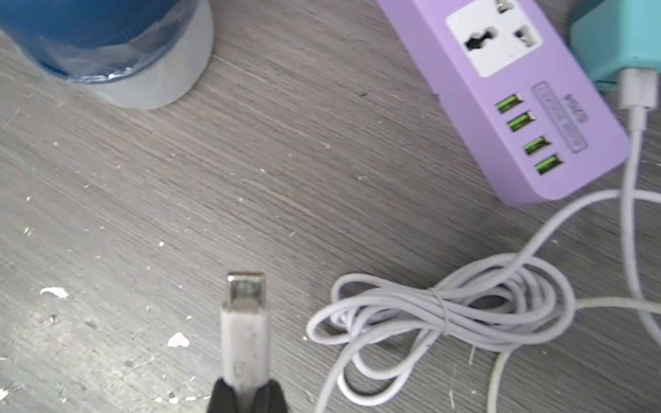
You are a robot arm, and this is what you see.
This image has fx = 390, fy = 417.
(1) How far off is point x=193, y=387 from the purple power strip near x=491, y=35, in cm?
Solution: That's roughly 22.2 cm.
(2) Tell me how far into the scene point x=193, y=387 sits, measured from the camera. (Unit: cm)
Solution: Roughly 20.3 cm from the viewpoint.
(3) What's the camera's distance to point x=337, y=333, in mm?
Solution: About 214 mm from the camera.
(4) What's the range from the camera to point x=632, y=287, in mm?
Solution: 204 mm from the camera.
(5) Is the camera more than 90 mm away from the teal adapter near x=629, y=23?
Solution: yes
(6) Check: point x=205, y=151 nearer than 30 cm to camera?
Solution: yes
